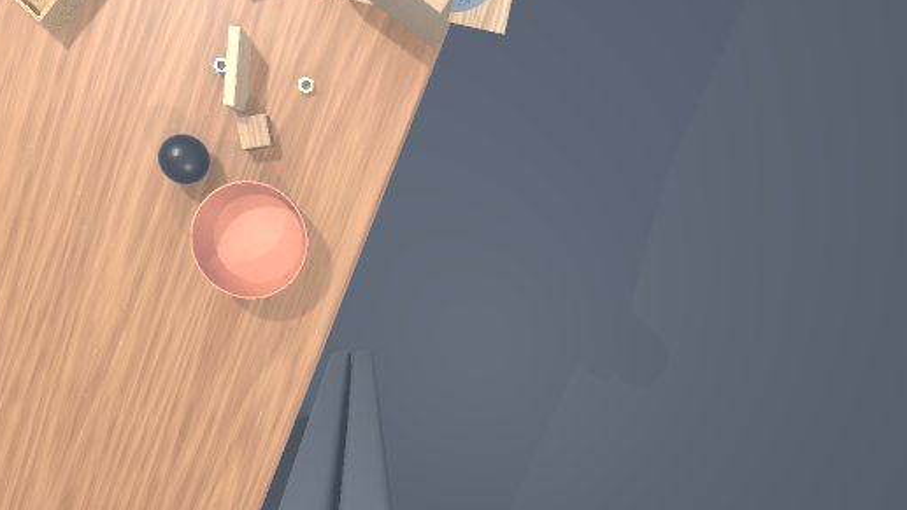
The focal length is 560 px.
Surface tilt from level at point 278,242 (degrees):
0
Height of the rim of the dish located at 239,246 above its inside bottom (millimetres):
26
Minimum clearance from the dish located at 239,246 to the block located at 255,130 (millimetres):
25
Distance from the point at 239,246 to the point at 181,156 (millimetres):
74
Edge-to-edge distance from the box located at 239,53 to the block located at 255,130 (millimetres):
5
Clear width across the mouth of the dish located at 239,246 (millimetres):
79
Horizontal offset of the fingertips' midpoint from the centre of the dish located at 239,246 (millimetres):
94
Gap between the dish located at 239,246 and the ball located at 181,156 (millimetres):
16
